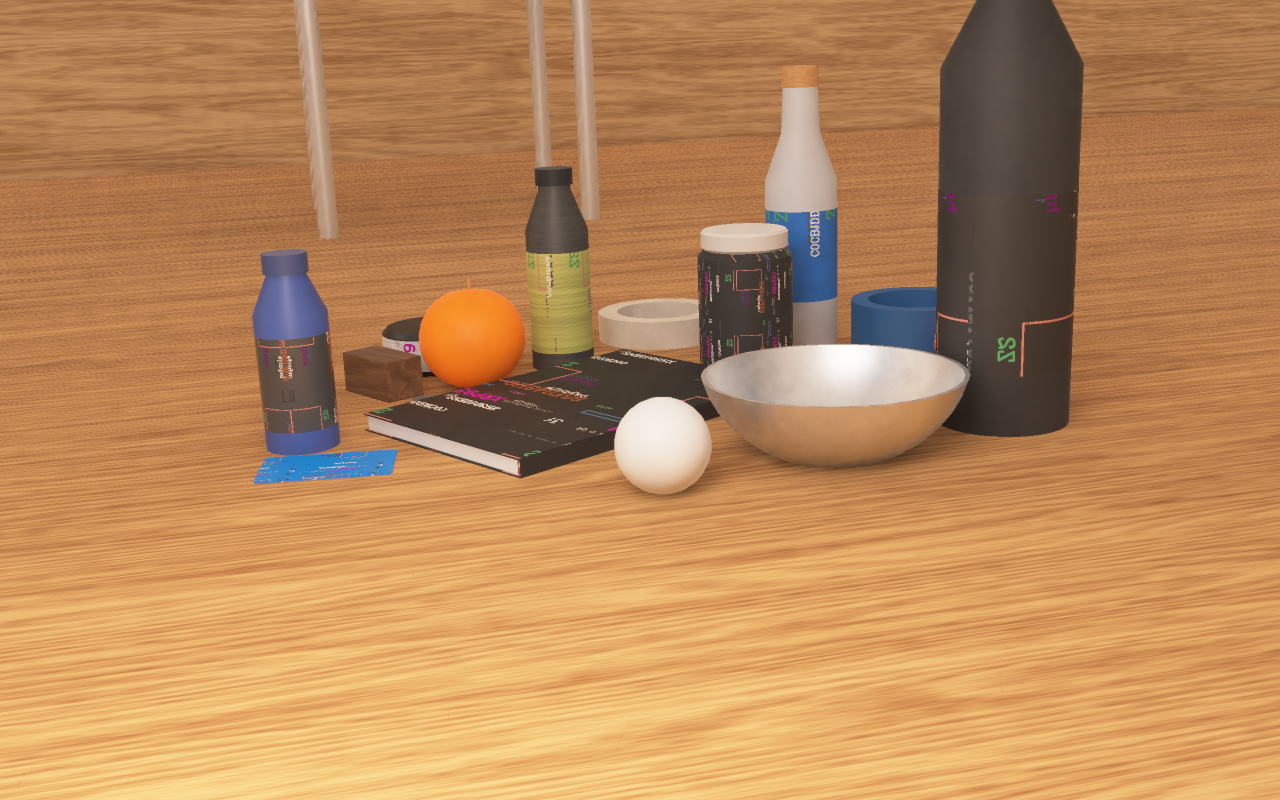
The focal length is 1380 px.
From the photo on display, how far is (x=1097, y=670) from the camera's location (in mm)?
570

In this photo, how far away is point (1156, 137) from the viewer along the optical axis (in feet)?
9.928

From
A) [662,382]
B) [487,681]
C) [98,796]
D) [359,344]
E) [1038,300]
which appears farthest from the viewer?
[359,344]

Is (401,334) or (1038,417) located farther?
(401,334)

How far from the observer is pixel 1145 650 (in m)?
0.586

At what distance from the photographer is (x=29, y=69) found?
9.975 ft

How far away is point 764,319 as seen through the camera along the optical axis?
1.058 metres

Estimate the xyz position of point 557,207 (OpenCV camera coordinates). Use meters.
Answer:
(-0.065, -0.152, 1.090)

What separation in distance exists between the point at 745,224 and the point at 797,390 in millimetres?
211

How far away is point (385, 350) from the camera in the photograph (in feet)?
3.523

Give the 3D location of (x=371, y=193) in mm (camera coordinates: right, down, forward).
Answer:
(-489, -376, 2522)

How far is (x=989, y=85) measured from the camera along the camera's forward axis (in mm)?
843

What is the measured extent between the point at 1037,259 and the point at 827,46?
8.956 ft

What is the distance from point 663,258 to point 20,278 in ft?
2.600

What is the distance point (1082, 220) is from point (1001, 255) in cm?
104.4

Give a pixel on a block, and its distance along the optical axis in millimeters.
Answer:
(383, 373), 1036 millimeters

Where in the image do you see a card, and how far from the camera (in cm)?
(326,466), 88.7 cm

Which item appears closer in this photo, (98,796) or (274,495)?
(98,796)

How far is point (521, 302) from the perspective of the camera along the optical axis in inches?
55.84
